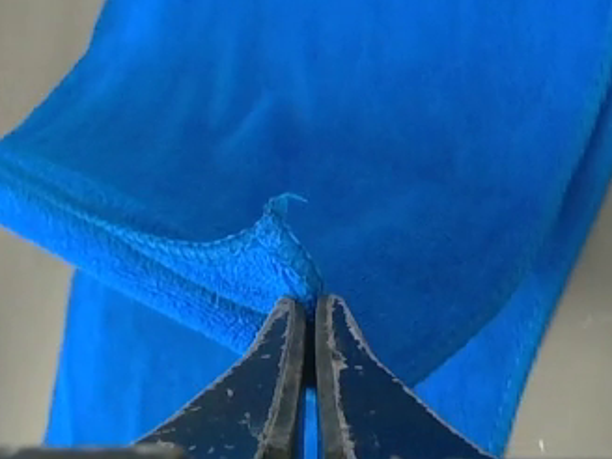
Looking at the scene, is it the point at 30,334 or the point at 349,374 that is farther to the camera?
the point at 30,334

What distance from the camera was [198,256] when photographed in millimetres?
174

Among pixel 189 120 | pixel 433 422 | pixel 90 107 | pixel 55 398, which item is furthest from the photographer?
pixel 55 398

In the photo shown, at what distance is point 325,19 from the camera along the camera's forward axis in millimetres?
303

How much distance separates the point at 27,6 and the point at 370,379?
491 mm

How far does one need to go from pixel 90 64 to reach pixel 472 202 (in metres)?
0.265

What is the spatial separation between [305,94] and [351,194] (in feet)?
0.197

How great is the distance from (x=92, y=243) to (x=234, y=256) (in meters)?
0.066

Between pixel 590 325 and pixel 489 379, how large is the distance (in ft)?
0.125

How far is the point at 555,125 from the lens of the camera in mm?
227

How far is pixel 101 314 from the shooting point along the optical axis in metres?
0.411

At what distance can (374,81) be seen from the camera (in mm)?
283

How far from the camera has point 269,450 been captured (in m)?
0.076

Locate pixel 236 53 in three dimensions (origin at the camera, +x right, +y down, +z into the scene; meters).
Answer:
(-0.033, -0.083, 0.343)

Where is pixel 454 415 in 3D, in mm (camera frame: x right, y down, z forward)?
(50, 63, 247)

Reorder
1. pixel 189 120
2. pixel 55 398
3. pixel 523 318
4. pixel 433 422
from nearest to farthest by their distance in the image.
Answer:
pixel 433 422
pixel 523 318
pixel 189 120
pixel 55 398

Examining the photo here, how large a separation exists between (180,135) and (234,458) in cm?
29.0

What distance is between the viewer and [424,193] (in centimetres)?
25.7

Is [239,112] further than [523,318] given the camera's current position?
Yes

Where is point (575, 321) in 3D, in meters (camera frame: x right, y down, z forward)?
(0.084, 0.029, 0.224)

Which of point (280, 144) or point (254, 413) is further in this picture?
point (280, 144)

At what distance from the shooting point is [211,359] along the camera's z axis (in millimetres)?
343

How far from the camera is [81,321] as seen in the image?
42.8 cm
